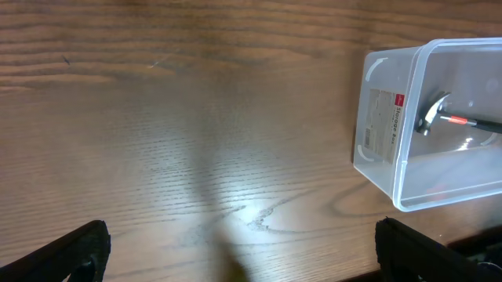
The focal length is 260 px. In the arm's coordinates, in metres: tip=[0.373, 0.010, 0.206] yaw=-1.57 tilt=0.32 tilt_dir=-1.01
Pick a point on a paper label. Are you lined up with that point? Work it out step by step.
Paper label: at (384, 118)
Spot straight below the gripper: (202, 119)
Offset right in the picture ≈ 0.200 m
Offset up in the picture ≈ 0.005 m
Picture right, in the arm's axes = (cos(yaw), sin(yaw)) = (cos(-1.57), sin(-1.57)) = (0.001, -1.000)
Picture up, in the arm's axes = (-sin(yaw), cos(yaw)) = (1.000, 0.001)
Move = offset right × picture right + offset up × picture up = 0.200 × (0.001, -1.000) + 0.005 × (1.000, 0.001) = (0.005, -0.200) m
New position = tip + move = (0.373, 0.010) + (0.005, -0.200) = (0.378, -0.190) m
Distance to move = √(0.005² + (-0.200)²) = 0.200 m
Lined up (within 0.02 m)? 0.200 ≥ 0.02, so no
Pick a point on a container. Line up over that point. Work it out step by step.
Container: at (436, 169)
Spot straight below the gripper: (202, 119)
Offset right in the picture ≈ 0.380 m
Offset up in the picture ≈ -0.101 m
Picture right, in the arm's axes = (cos(yaw), sin(yaw)) = (cos(-1.57), sin(-1.57)) = (0.001, -1.000)
Picture up, in the arm's axes = (-sin(yaw), cos(yaw)) = (1.000, 0.001)
Move = offset right × picture right + offset up × picture up = 0.380 × (0.001, -1.000) + (-0.101) × (1.000, 0.001) = (-0.101, -0.380) m
New position = tip + move = (0.373, 0.010) + (-0.101, -0.380) = (0.272, -0.370) m
Distance to move = √((-0.101)² + (-0.380)²) = 0.393 m
Lined up before moving (within 0.02 m)? 0.393 ≥ 0.02, so no
